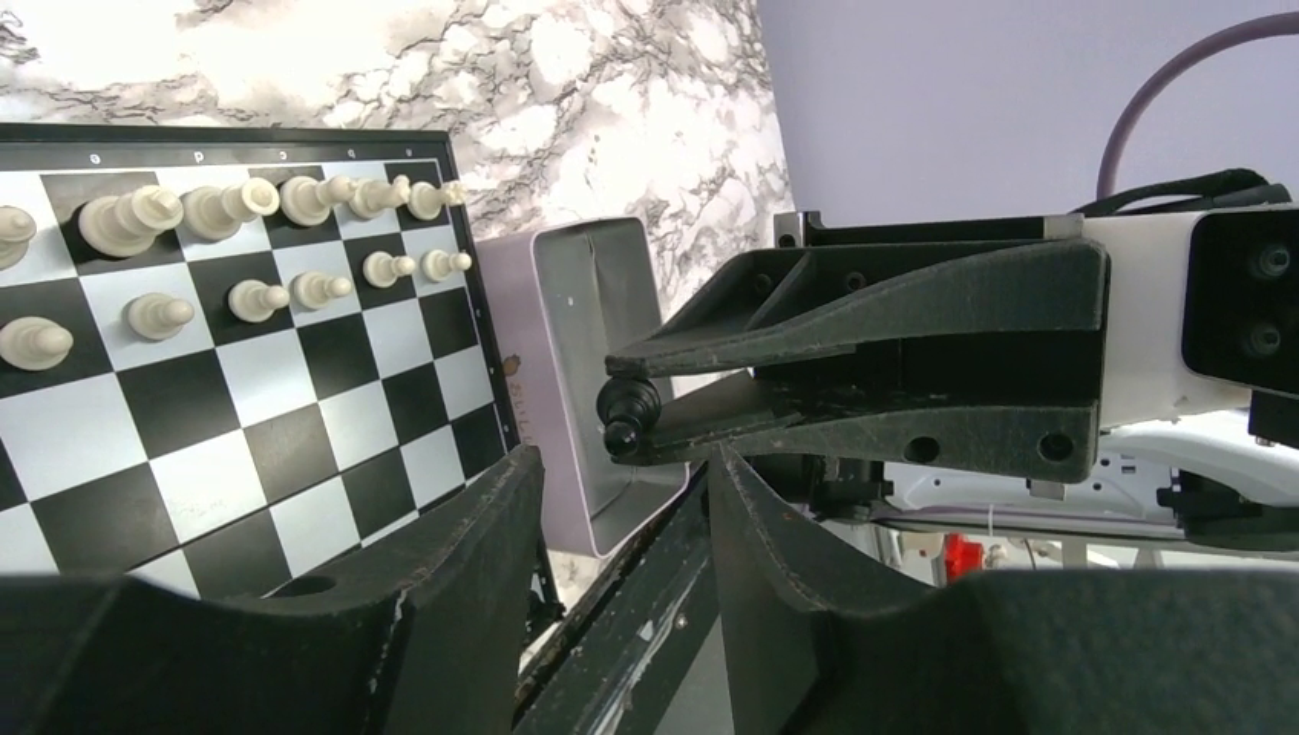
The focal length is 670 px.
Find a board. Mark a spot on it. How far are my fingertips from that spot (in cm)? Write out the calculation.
Where the fingertips would meet: at (623, 459), depth ≈ 14.9 cm
Board: at (222, 452), depth ≈ 24.2 cm
Ahead = object depth - fingertip depth = 24.2 - 14.9 = 9.3 cm
Right of the fingertips ≈ -15.2 cm
Down from the fingertips ≈ 1.0 cm
Total distance = √(ahead² + right² + down²) = √(9.3² + (-15.2)² + 1.0²) = 17.8 cm
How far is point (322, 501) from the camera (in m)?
0.274
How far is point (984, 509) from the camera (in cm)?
51.6
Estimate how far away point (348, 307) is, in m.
0.287
